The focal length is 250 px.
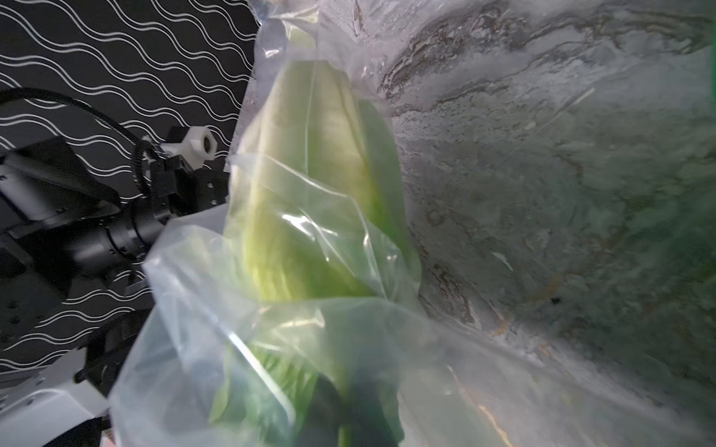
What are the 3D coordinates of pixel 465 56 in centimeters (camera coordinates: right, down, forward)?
(9.1, -11.8, 19.4)

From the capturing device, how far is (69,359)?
10.76 inches

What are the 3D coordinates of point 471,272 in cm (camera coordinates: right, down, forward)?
(8.3, 3.3, 16.7)

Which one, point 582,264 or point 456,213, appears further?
point 456,213

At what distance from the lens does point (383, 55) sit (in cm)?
25.3

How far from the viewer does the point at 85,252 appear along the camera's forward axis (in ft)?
0.774

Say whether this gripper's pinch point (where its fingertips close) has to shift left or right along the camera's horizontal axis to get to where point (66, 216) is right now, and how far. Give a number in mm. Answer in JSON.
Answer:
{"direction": "left", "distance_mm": 246}

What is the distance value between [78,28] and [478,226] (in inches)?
24.76

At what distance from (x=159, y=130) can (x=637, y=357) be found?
2.186 feet

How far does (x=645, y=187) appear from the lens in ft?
0.394

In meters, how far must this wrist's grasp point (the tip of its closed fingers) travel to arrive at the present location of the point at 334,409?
0.031

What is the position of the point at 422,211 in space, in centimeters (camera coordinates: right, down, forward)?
(5.9, -0.6, 19.8)

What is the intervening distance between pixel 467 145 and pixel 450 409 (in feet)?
0.548

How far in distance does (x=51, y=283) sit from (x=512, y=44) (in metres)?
0.412

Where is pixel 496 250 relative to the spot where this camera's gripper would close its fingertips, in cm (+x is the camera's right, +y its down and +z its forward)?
(9.4, -3.2, 6.4)

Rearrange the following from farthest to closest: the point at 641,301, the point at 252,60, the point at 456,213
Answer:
the point at 252,60, the point at 456,213, the point at 641,301

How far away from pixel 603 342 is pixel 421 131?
0.542 ft

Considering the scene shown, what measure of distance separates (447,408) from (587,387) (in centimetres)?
7.6

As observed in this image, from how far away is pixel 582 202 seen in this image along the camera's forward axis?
0.442 ft

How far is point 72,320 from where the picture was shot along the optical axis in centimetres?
49.9

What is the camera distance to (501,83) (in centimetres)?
17.3

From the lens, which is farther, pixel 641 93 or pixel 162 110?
pixel 162 110

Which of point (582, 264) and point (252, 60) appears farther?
point (252, 60)

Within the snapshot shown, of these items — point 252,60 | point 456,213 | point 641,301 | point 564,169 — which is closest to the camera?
point 641,301

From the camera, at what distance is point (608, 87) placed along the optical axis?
13.5cm

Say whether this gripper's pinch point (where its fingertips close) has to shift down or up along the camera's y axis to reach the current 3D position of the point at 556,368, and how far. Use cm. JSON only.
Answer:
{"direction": "down", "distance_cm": 2.2}

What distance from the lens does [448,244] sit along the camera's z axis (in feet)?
0.591
